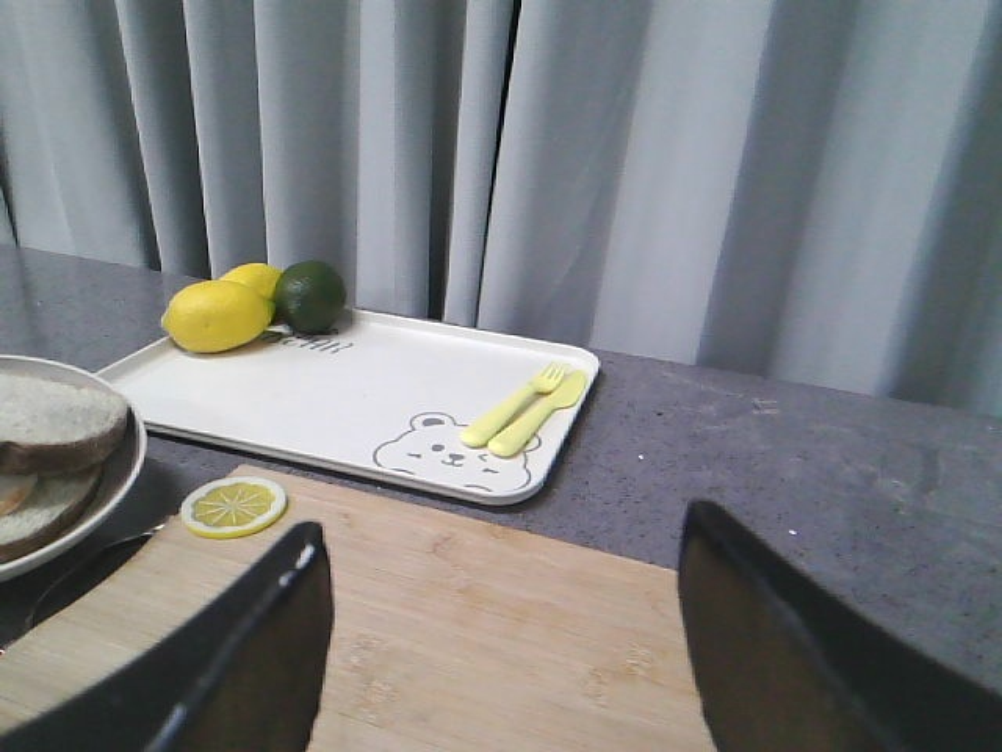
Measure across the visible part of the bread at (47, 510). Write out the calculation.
True span ≈ 2.6 cm
Edges: (31, 494), (65, 528)
Span in pixels = sqrt((65 - 31)^2 + (528 - 494)^2) = 48 px
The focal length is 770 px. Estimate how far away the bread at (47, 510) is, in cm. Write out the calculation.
Distance = focal length * true span / span in pixels = 770 * 2.6 / 48 = 41.7 cm
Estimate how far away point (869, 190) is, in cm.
66.8
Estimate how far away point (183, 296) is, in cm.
67.2
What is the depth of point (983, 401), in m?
0.70
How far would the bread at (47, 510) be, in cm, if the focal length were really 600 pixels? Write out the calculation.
Distance = focal length * true span / span in pixels = 600 * 2.6 / 48 = 32.5 cm
